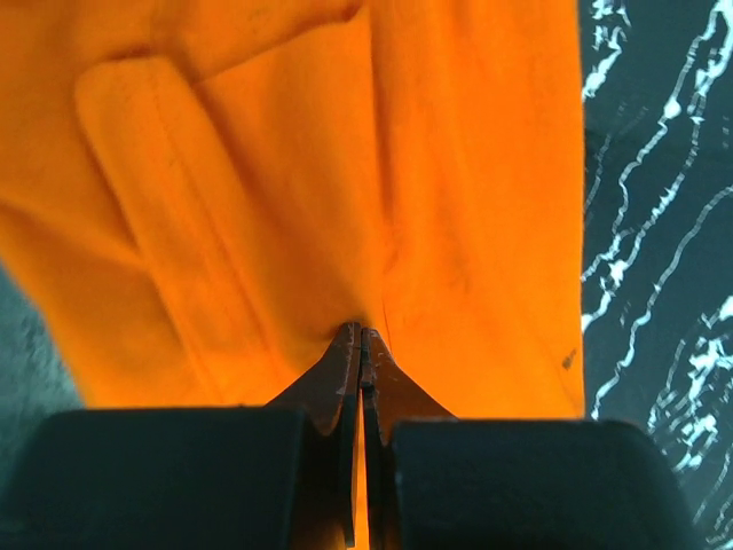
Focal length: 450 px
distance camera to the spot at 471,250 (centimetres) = 16
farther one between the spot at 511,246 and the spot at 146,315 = spot at 511,246
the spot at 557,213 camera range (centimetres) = 17
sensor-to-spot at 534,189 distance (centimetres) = 16
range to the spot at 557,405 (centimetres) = 21
